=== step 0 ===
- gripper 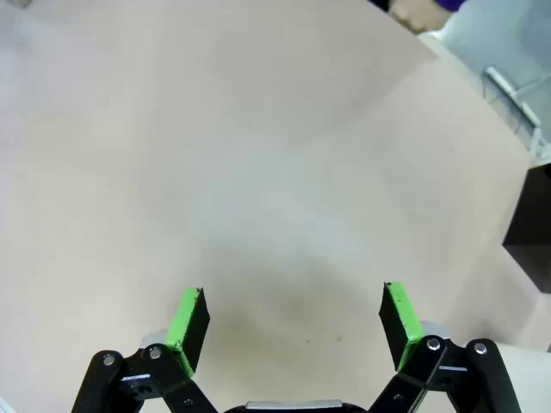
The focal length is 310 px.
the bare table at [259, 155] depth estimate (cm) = 25.6
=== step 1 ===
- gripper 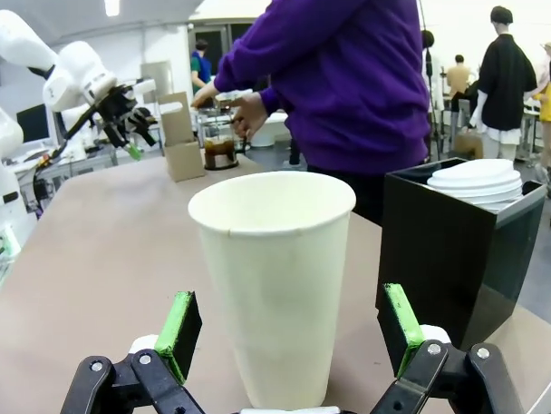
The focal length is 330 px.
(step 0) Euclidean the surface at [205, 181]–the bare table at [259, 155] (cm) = 4.9
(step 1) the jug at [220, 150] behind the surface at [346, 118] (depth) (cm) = 28.6
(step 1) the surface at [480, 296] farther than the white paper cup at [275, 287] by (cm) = 5.5
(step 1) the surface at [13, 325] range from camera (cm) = 30.1
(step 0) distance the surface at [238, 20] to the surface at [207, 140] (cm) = 13.2
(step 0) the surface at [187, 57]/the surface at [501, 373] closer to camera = surface at [501, 373]
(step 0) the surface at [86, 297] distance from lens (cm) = 22.7
